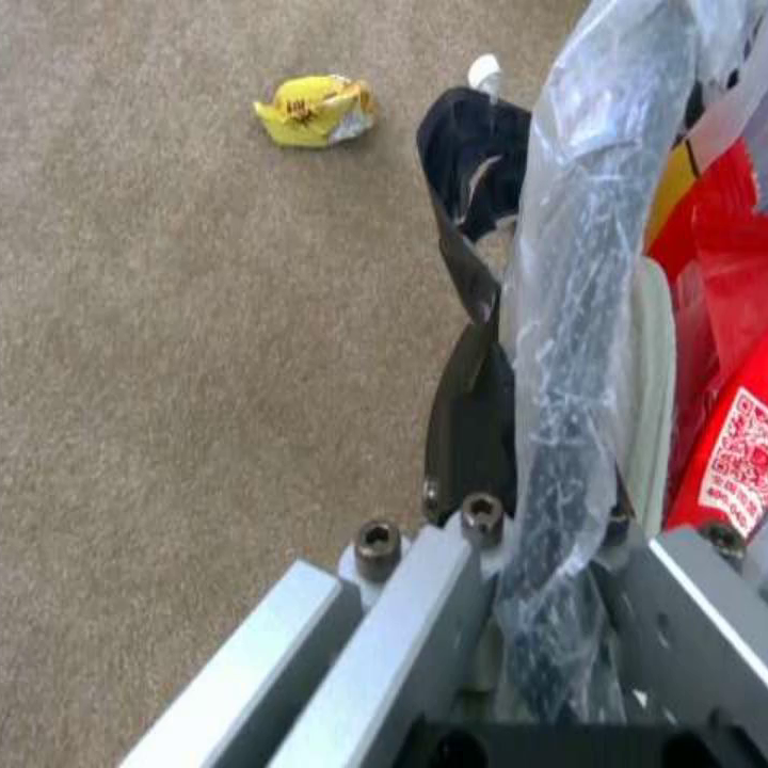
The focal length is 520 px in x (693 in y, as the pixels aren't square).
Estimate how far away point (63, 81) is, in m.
0.418
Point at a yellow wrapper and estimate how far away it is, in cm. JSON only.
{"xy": [322, 110], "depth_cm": 43.1}
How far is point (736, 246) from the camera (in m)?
0.150
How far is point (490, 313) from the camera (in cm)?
14.1
